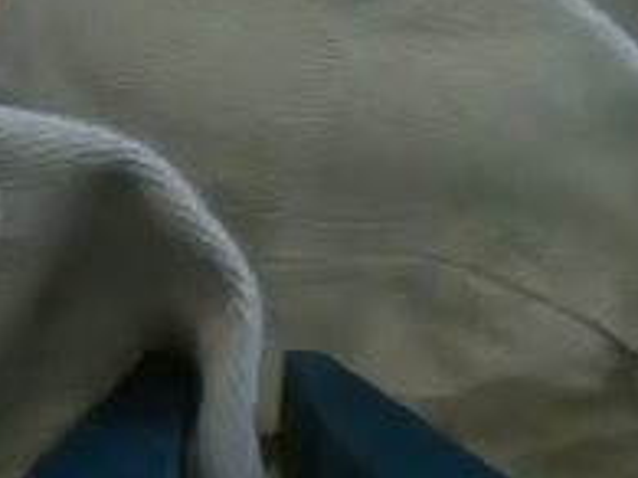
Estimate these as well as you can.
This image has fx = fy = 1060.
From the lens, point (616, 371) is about 5.0 in away.
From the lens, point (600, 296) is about 5.1 in away.
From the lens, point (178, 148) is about 4.8 in away.
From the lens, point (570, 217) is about 5.0 in away.
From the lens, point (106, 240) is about 3.9 in away.
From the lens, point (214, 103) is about 4.8 in away.
